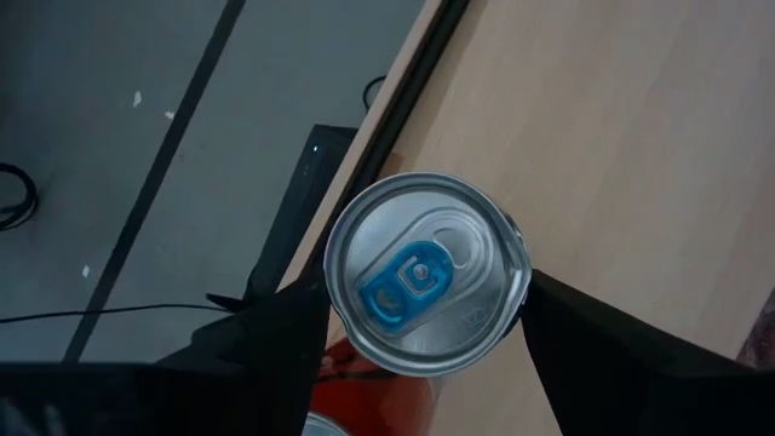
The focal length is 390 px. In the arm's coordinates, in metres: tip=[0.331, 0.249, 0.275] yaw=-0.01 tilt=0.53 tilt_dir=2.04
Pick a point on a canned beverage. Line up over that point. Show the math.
Canned beverage: at (429, 268)
Spot straight below the gripper: (426, 289)
Gap right in the image ≈ 0.003 m
Gap up in the image ≈ 0.006 m
Image right, in the arm's axes = (cos(yaw), sin(yaw)) = (cos(-0.01), sin(-0.01)) = (1.000, -0.010)
Image up, in the arm's axes = (-sin(yaw), cos(yaw)) = (0.010, 1.000)
Move = gap right × image right + gap up × image up = 0.003 × (1.000, -0.010) + 0.006 × (0.010, 1.000) = (0.003, 0.006) m
New position = tip + move = (0.331, 0.249) + (0.003, 0.006) = (0.334, 0.255) m
Length of the move = √(0.003² + 0.006²) = 0.007 m
Lined up before the move (within 0.02 m)? 0.007 < 0.02, so yes
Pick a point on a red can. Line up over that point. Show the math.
Red can: at (375, 403)
Spot straight below the gripper: (426, 289)
Gap right in the image ≈ -0.024 m
Gap up in the image ≈ -0.041 m
Image right, in the arm's axes = (cos(yaw), sin(yaw)) = (cos(-0.01), sin(-0.01)) = (1.000, -0.010)
Image up, in the arm's axes = (-sin(yaw), cos(yaw)) = (0.010, 1.000)
Move = gap right × image right + gap up × image up = -0.024 × (1.000, -0.010) + (-0.041) × (0.010, 1.000) = (-0.024, -0.041) m
New position = tip + move = (0.331, 0.249) + (-0.024, -0.041) = (0.307, 0.208) m
Length of the move = √((-0.024)² + (-0.041)²) = 0.048 m
Lined up before the move (within 0.02 m)? 0.048 ≥ 0.02, so no
